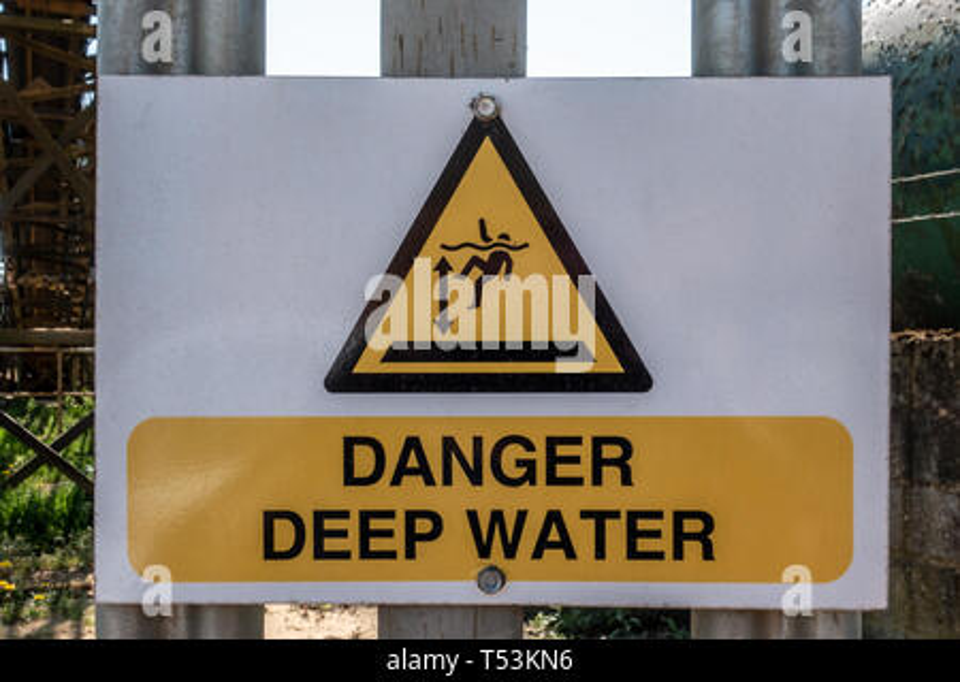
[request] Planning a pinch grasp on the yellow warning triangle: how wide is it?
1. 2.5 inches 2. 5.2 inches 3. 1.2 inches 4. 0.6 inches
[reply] 2. 5.2 inches
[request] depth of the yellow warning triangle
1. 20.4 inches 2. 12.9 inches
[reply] 1. 20.4 inches
